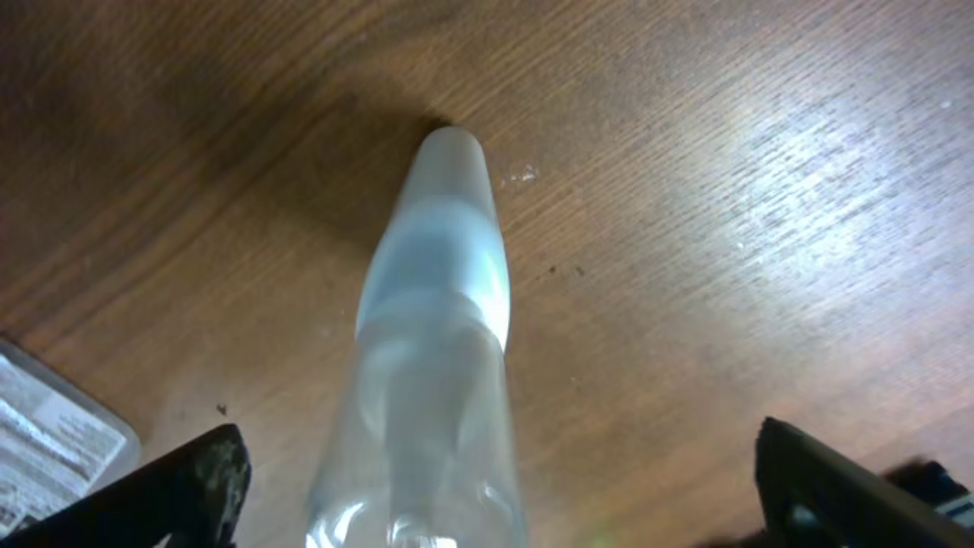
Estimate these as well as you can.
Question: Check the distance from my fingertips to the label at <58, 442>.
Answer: approx. 20 centimeters

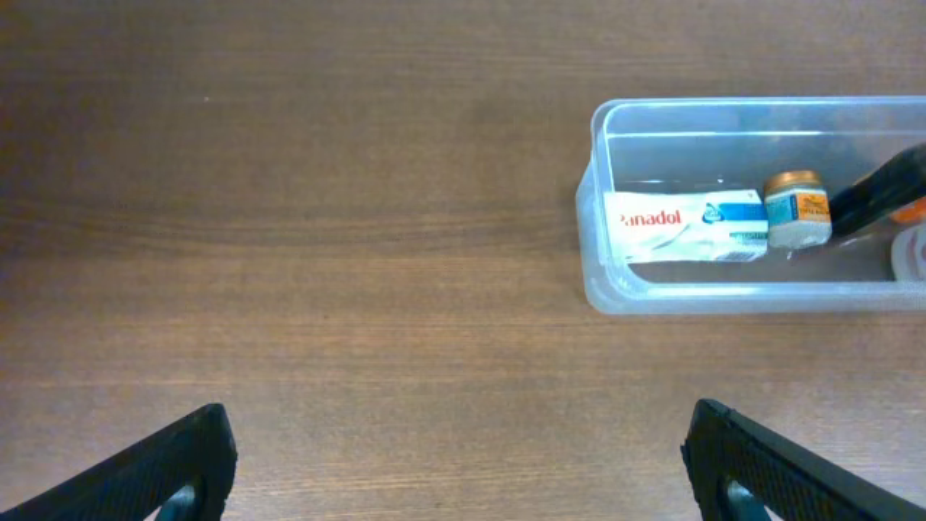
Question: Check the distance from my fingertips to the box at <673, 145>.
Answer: approx. 32 centimeters

